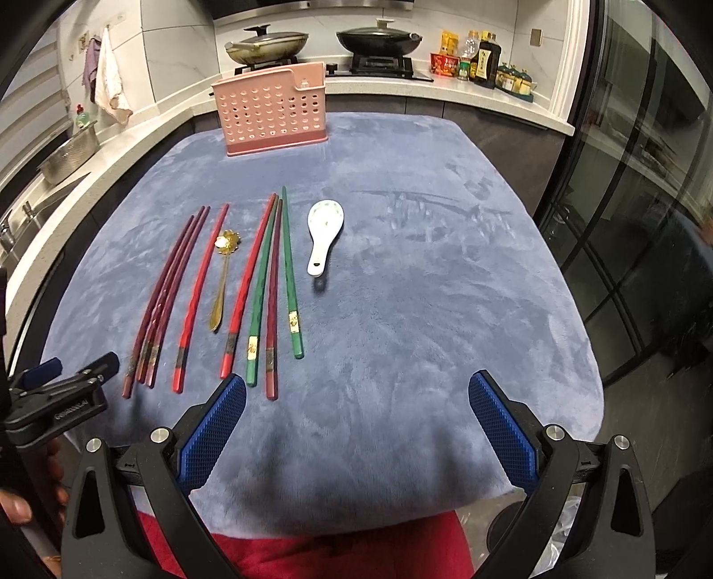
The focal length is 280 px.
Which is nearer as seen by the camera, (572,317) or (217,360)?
(217,360)

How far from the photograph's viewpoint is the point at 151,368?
0.189 metres

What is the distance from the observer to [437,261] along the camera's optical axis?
0.861 feet

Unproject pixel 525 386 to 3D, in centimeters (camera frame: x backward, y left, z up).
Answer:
(-18.7, -13.6, -7.1)

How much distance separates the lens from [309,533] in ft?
0.426

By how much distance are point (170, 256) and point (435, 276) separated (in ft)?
0.967

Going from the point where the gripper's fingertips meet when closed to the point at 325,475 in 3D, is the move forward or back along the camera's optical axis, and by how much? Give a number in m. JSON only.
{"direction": "forward", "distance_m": 0.025}

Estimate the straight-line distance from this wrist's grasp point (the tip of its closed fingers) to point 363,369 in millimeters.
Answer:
72

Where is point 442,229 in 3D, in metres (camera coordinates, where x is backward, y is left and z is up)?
(-0.292, -0.094, 0.079)

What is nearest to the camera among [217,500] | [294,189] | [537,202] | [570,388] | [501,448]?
[501,448]

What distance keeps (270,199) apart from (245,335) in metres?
0.189

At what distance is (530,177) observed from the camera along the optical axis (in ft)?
2.799

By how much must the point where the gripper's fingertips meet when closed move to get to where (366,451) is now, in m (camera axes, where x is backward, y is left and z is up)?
(-0.036, -0.004, -0.065)

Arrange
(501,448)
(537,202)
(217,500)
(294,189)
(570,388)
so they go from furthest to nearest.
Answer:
(537,202) > (294,189) > (570,388) > (217,500) > (501,448)

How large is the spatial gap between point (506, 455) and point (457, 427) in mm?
109

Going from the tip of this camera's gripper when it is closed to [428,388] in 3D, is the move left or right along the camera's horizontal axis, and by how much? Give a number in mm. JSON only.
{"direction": "right", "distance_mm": 50}

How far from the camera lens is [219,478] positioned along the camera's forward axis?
0.481ft

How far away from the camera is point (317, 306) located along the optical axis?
0.764 feet

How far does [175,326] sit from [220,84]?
38.1cm

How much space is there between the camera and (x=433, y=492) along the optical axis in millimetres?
146

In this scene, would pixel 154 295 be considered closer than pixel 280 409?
No

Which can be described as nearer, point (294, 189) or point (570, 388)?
point (570, 388)

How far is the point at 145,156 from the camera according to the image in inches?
18.23

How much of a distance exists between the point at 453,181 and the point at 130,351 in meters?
0.452

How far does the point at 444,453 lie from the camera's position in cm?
16.2

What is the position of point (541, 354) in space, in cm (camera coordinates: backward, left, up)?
(-20.2, -16.2, -4.8)

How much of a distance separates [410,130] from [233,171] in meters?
0.347
